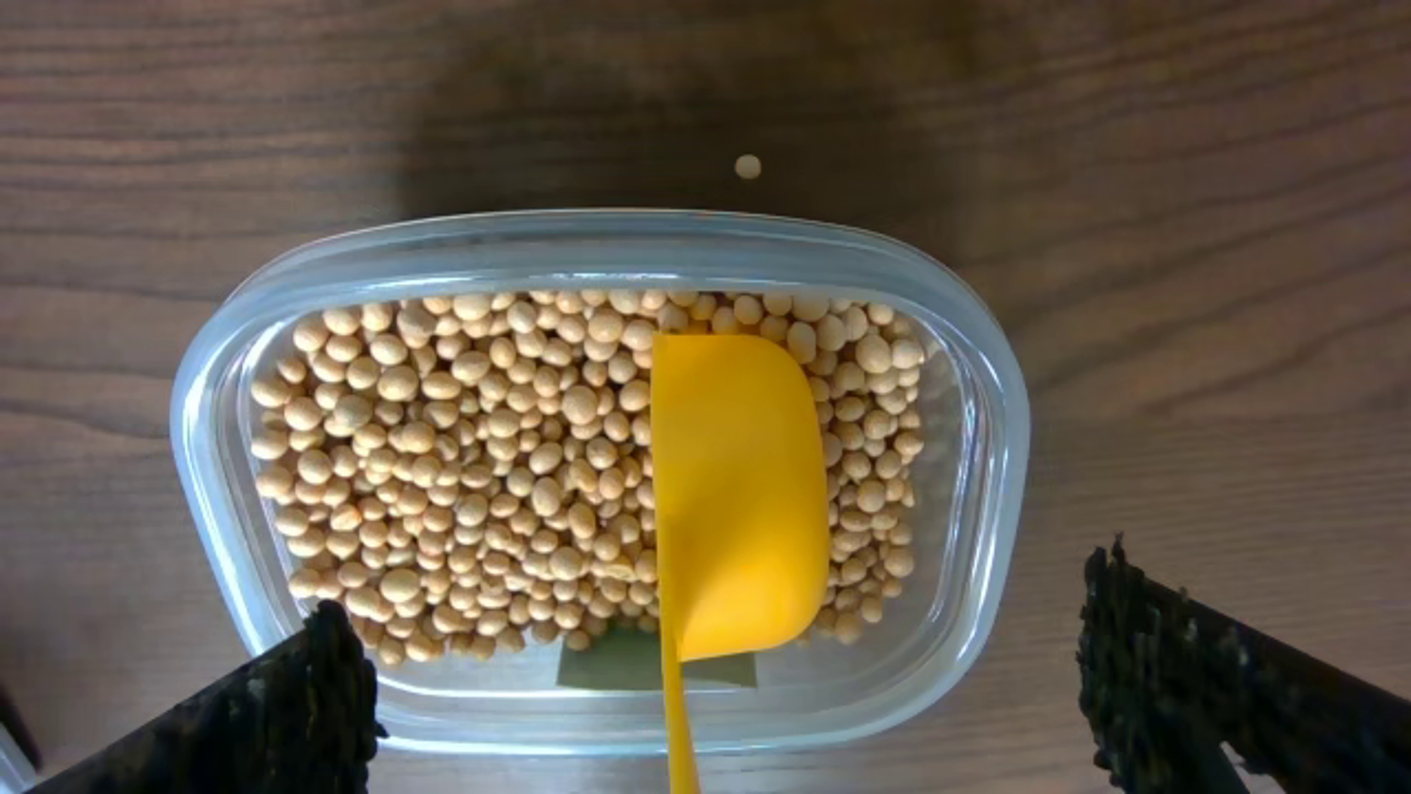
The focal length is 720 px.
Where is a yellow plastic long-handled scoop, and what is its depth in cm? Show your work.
Pixel: (737, 442)
Endpoints: (659, 565), (826, 557)
Span in the image = √((826 - 659)² + (565 - 557)²) = 167 px
Physical span ≈ 3.3 cm
Distance from the camera = focal length · physical span / span in the image = 720 · 3.3 / 167 = 14.2 cm
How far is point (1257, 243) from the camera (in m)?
0.189
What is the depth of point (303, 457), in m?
0.142
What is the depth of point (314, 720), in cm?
8.3
